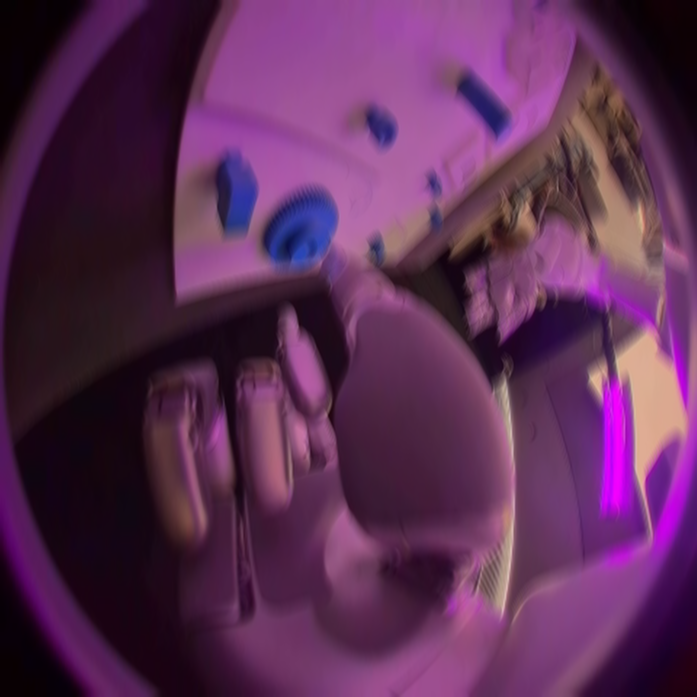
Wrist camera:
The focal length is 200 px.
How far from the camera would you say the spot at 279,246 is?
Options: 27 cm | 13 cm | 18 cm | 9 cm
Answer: 13 cm
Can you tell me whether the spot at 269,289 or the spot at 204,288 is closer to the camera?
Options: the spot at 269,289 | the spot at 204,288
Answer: the spot at 204,288
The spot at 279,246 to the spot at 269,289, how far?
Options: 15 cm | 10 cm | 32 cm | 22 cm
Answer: 10 cm
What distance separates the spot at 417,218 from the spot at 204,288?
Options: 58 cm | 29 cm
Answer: 29 cm
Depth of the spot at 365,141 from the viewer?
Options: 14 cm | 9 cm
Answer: 9 cm
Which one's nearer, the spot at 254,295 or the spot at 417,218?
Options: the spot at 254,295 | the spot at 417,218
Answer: the spot at 254,295
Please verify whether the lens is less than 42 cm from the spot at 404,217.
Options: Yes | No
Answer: Yes
